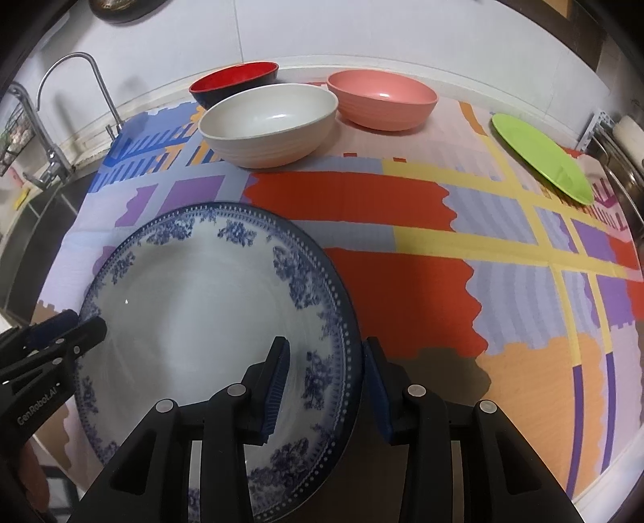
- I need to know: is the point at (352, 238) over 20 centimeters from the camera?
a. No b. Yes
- a.
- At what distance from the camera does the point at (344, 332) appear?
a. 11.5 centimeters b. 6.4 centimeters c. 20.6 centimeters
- a.
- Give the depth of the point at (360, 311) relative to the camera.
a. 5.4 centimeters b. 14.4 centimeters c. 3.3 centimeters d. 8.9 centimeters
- b.
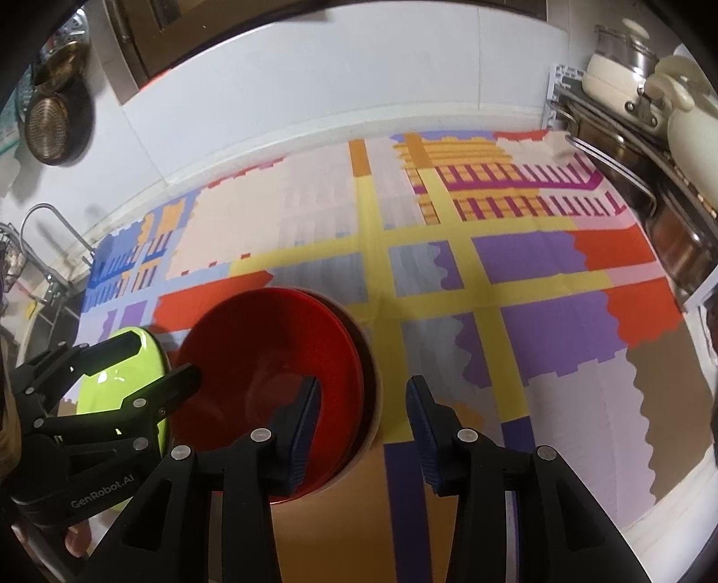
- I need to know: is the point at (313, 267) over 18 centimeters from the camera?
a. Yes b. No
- a.
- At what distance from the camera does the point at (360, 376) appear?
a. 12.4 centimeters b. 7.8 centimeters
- a.
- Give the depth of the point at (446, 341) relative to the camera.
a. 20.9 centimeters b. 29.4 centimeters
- a.
